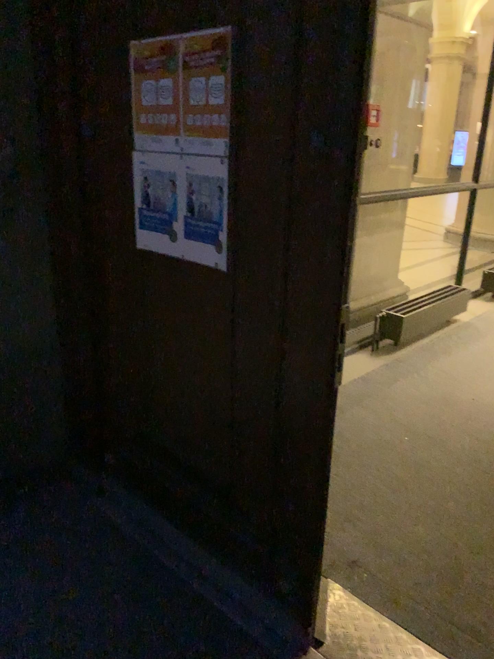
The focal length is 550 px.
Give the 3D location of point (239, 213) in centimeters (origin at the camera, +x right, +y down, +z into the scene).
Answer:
(-2, -29, 145)

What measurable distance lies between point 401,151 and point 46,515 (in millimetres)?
3887

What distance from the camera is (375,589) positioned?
6.42 feet

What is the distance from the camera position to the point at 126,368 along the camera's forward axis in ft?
6.68

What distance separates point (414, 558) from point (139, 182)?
171cm

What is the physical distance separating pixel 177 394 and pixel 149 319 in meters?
0.27

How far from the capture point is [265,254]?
4.63 feet

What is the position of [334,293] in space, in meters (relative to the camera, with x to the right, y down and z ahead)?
(0.21, -0.07, 1.29)

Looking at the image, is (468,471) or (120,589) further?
(468,471)

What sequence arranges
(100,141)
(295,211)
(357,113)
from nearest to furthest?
1. (357,113)
2. (295,211)
3. (100,141)

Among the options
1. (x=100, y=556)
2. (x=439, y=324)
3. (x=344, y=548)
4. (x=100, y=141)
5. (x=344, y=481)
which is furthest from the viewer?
(x=439, y=324)

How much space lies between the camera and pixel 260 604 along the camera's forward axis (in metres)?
1.75

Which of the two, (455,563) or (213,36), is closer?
(213,36)

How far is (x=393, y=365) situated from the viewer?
3.92m

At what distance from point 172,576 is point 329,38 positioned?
1.73 m

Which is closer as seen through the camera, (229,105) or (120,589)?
(229,105)

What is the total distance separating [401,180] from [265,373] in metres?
3.56

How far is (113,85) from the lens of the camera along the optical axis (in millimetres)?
1732

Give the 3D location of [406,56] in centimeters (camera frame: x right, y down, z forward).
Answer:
(126, -208, 429)

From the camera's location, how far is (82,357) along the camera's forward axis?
7.31ft

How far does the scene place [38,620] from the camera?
5.73 ft

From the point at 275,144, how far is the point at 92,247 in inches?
38.1

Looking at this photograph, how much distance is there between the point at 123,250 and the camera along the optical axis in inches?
73.9
